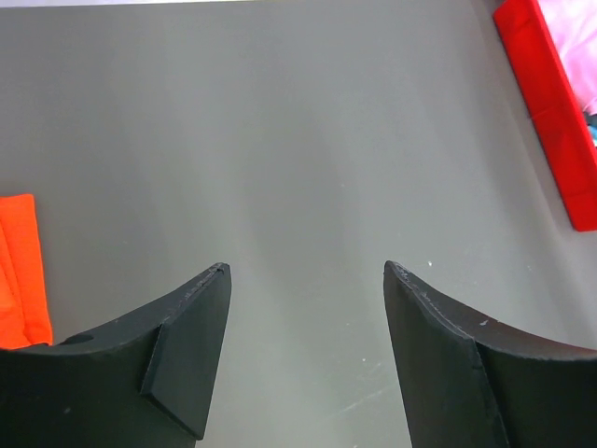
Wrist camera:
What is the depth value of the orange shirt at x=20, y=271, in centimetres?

31.7

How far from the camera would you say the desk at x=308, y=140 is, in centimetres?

46.0

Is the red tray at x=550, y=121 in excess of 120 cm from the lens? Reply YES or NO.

NO

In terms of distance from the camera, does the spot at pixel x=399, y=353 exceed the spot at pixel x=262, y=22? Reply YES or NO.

NO

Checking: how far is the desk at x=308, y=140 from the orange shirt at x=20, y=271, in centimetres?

32.7

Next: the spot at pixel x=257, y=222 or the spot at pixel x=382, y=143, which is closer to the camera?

spot at pixel x=257, y=222

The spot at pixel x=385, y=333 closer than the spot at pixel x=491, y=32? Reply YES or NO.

YES

